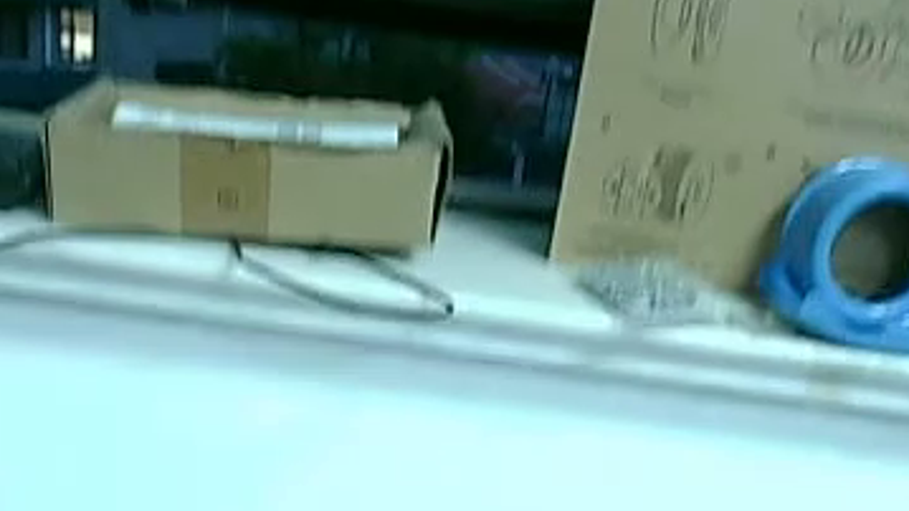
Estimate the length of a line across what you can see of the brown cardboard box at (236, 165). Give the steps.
True size ≈ 19.4 cm
Endpoints: (44, 152), (446, 180)
Size in pixels = √((446 − 44)² + (180 − 152)²) = 403 px
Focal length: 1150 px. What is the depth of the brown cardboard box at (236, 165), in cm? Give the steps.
Distance = focal length × true size / size in pixels = 1150 × 19.4 / 403 = 55.4 cm
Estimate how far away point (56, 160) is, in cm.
55.9
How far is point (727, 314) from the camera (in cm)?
57.2
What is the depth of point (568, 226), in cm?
59.3
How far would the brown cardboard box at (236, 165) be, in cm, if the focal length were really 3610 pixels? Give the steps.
Distance = focal length × true size / size in pixels = 3610 × 19.4 / 403 = 173.8 cm
